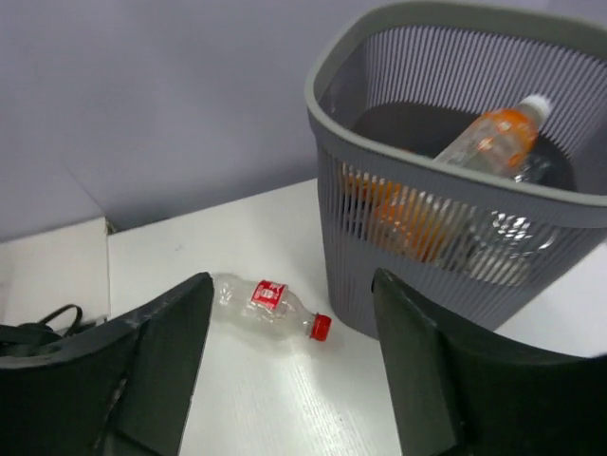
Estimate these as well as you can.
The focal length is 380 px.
The surface at column 207, row 68 appears at a camera distance of 0.472m.
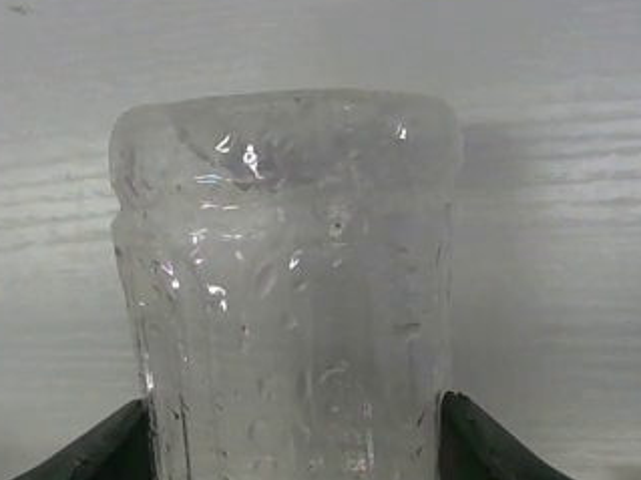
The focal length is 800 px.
The surface at column 366, row 330 appears at a camera distance of 0.148m.
